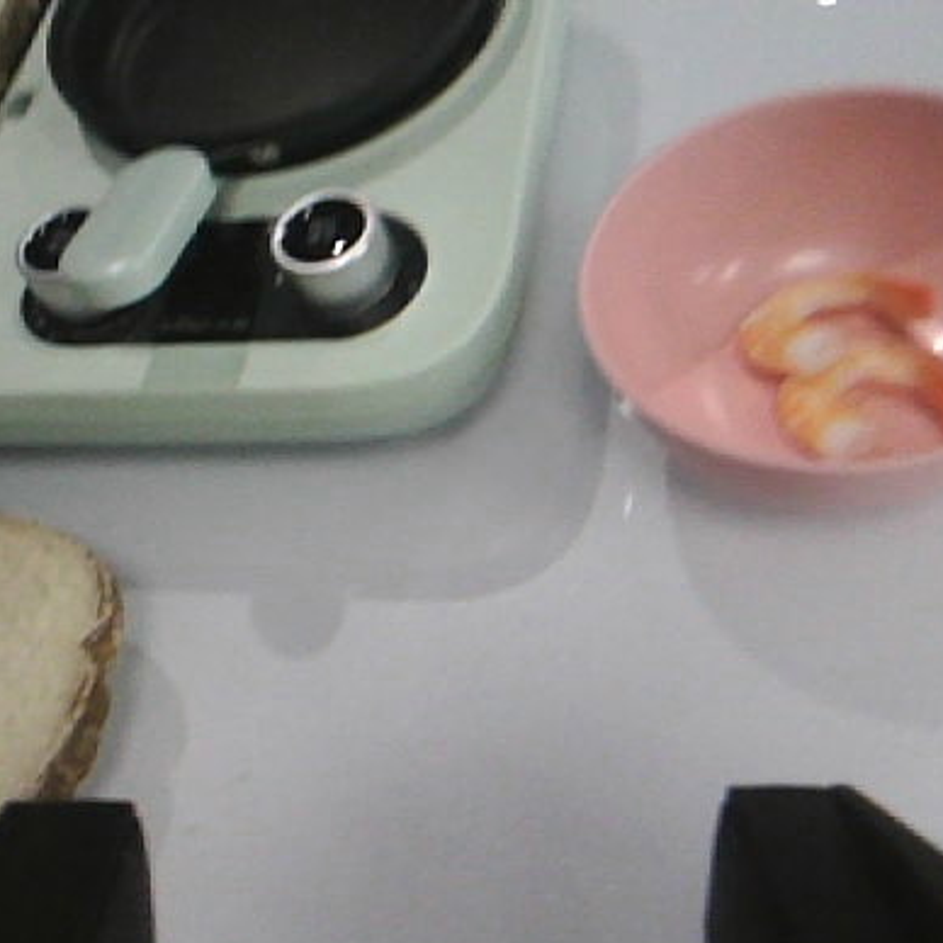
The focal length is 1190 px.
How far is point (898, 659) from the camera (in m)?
0.31
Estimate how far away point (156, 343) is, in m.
0.36
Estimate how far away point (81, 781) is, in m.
0.34
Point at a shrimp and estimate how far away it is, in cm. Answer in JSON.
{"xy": [783, 339], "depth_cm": 34.4}
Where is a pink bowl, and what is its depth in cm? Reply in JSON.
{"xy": [929, 188], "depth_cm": 33.5}
